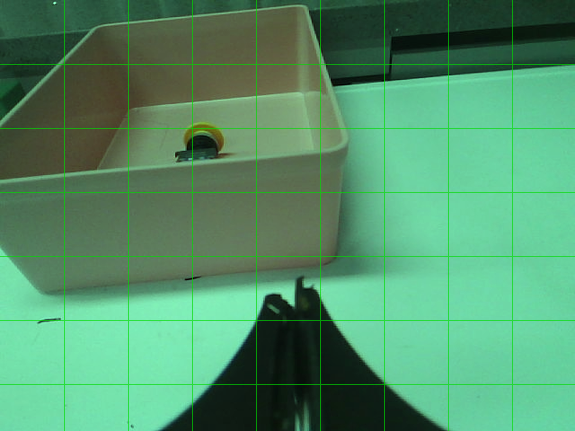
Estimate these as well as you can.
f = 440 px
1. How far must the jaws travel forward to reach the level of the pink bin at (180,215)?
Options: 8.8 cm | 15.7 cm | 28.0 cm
15.7 cm
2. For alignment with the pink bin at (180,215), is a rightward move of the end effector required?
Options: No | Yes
No
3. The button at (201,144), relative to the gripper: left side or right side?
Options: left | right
left
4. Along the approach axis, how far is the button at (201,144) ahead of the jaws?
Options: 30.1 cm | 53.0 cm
30.1 cm
